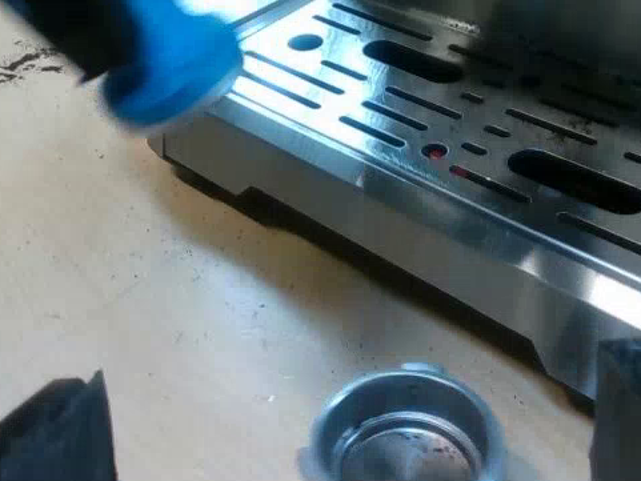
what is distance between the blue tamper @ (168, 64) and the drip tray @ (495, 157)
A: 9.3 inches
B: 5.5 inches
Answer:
B
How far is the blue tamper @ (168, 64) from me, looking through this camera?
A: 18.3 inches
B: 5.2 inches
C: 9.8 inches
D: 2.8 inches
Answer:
C
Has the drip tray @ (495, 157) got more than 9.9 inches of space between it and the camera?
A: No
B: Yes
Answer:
B
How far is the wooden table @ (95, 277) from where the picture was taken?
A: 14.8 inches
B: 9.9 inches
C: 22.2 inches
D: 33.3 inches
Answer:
A
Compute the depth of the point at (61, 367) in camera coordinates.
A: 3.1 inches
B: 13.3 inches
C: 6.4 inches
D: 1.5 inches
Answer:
B
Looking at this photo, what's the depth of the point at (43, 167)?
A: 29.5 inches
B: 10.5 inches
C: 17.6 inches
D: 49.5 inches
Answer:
C
